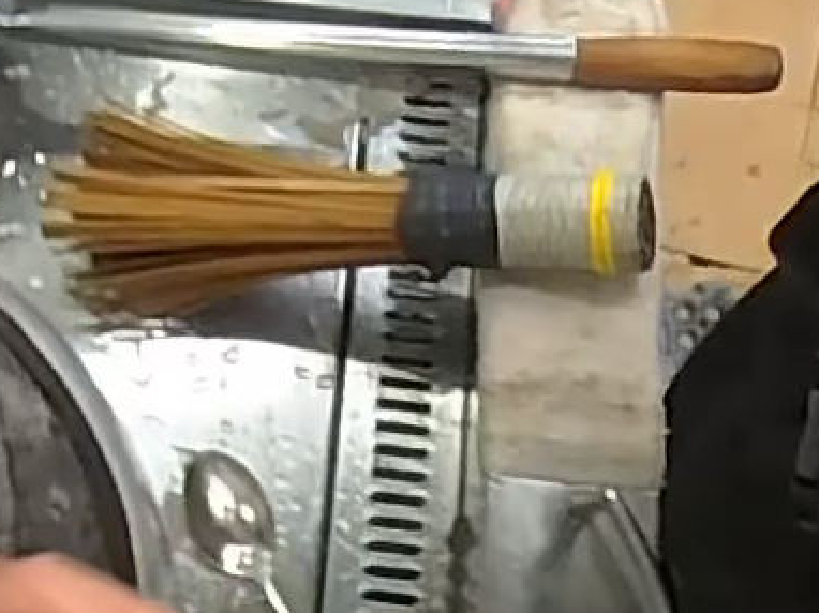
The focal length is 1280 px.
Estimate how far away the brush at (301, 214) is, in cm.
64.9
